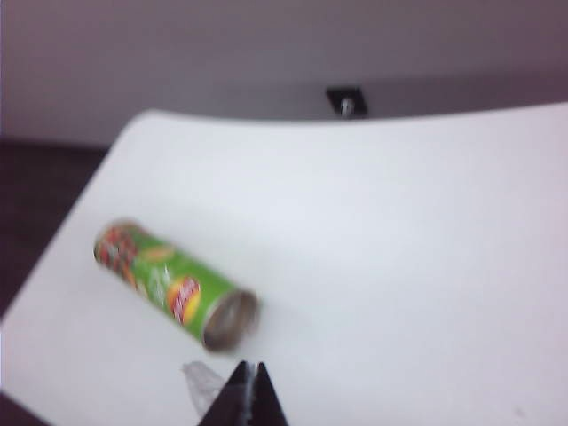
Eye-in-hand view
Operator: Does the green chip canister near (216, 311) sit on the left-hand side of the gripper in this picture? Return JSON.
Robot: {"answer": true}
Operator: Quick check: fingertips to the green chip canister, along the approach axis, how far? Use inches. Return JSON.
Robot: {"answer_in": 8.0}
